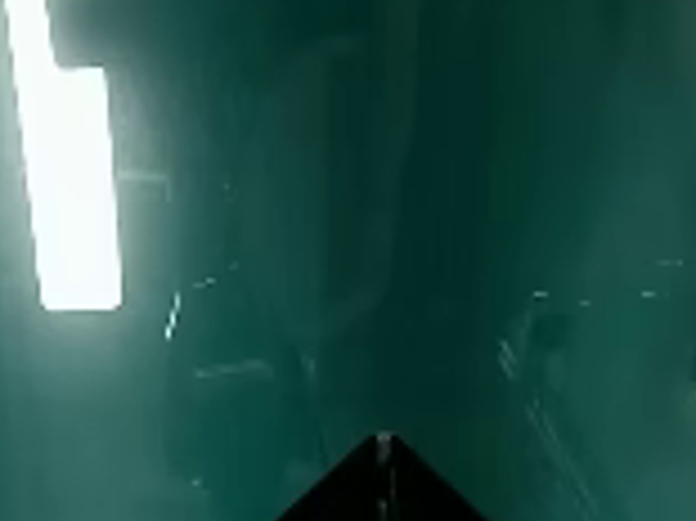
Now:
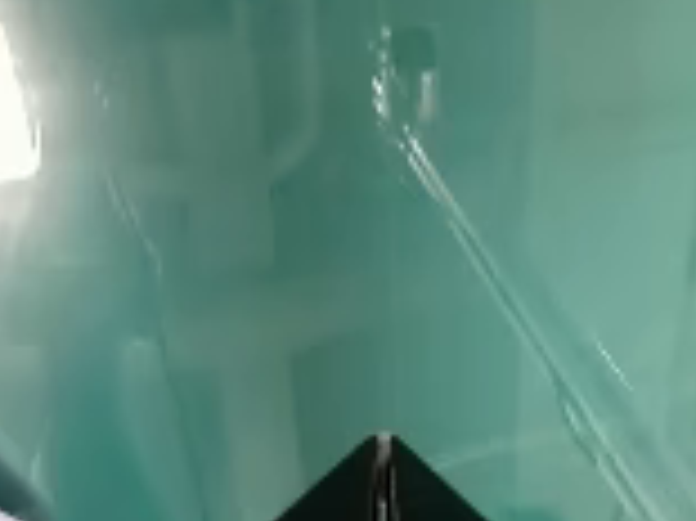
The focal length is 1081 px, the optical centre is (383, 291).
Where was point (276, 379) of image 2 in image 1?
out of view
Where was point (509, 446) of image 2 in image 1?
out of view
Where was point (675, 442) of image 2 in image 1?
out of view
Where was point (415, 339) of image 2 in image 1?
out of view
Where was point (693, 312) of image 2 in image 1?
out of view
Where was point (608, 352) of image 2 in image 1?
out of view
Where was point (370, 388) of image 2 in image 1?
out of view
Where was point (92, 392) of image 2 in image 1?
out of view
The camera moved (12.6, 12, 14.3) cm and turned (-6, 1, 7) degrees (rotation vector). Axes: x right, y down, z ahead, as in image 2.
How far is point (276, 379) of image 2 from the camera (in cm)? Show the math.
Same point in image 1: out of view, so can't triangulate
Depth ≈ 30.4 cm
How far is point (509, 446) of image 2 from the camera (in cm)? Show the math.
Same point in image 1: out of view, so can't triangulate
Depth ≈ 33.7 cm
